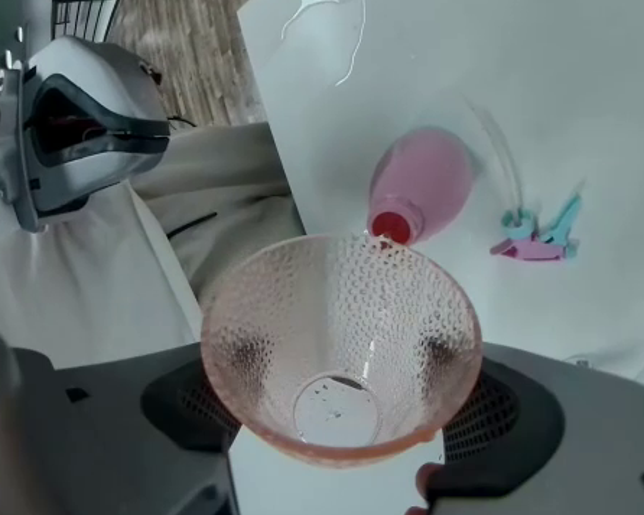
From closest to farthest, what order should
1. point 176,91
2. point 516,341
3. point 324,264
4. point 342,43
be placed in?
point 324,264, point 342,43, point 516,341, point 176,91

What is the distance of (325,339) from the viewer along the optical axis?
0.332 ft

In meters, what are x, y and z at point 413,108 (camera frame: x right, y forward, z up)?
(0.090, 0.179, 0.149)

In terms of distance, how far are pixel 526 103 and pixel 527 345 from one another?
1.082ft

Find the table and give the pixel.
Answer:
(565,22)

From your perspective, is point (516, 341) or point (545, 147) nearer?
point (545, 147)

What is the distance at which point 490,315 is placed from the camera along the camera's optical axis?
10.06 inches

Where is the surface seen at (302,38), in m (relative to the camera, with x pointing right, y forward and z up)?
(-0.031, 0.188, 0.258)

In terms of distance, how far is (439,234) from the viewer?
0.780 ft

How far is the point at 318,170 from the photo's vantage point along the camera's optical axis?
0.282 meters

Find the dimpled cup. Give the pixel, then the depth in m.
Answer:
(340,335), 0.100 m

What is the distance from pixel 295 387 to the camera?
10.5 cm

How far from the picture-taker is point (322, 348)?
10.3cm

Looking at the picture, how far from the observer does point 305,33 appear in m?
0.184

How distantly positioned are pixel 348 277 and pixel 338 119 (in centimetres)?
21.9

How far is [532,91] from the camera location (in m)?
0.109

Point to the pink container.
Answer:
(423,178)

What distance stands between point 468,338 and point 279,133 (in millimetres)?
320

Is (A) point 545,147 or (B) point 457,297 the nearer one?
(B) point 457,297
